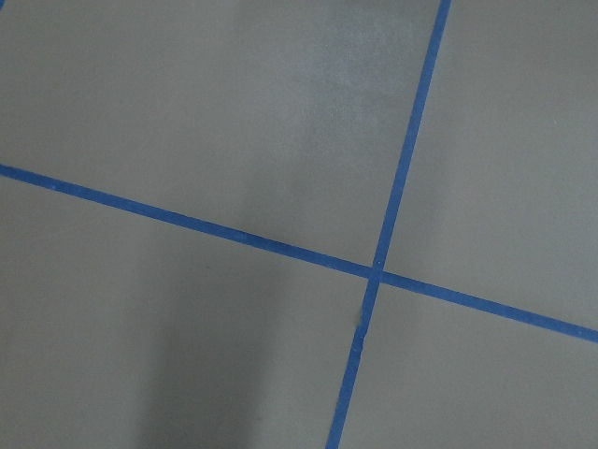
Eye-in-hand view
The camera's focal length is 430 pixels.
The spot at pixel (167,393) or the spot at pixel (422,16): which one is nearer the camera?
Answer: Should be the spot at pixel (167,393).
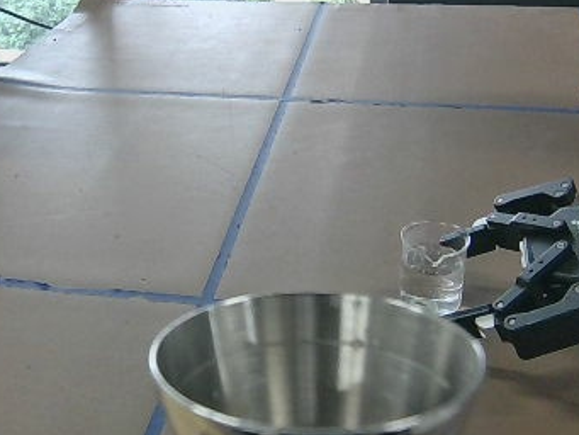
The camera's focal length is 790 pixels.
The spot at pixel (184,46) or the spot at pixel (257,220): which one is nearer the camera?
Answer: Should be the spot at pixel (257,220).
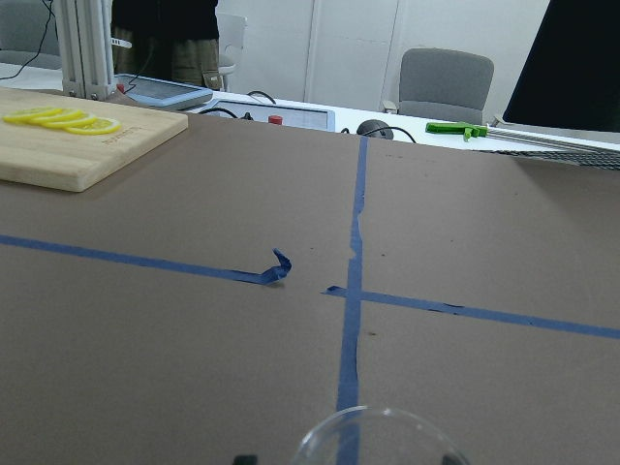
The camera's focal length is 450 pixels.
The spot at pixel (371,270) or the spot at pixel (542,119): which one is nearer the camera?
Answer: Should be the spot at pixel (371,270).
